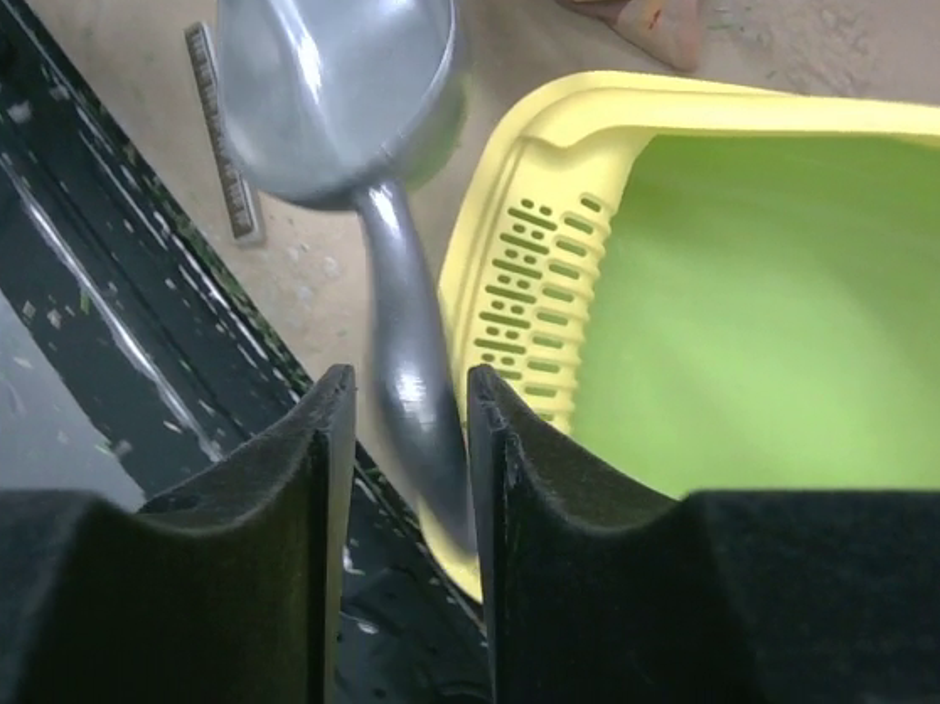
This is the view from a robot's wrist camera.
[request] Please estimate how far the silver scoop lies ahead of the gripper tips along its pointing axis. Report lengths in meters. Return JSON.
[reply] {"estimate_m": 0.110}
[request] If the gripper moves 0.1 m in the direction it points, is it still short of the small notched ruler, or not? Return JSON.
[reply] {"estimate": true}
[request] Horizontally speaking, is the litter box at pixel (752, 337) right of the tool tip? Return JSON.
[reply] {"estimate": true}
